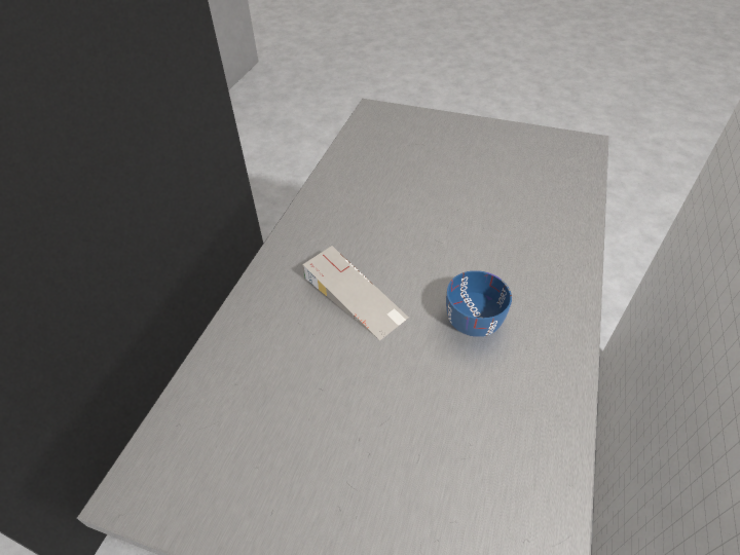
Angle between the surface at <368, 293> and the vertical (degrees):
80°
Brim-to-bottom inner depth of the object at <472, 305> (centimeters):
3.8 cm
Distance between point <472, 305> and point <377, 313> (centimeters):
13.0 cm
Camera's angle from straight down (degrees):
43°
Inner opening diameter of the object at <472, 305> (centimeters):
7.9 cm
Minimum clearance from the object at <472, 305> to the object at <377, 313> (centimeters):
5.2 cm
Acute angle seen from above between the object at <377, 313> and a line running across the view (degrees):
46°
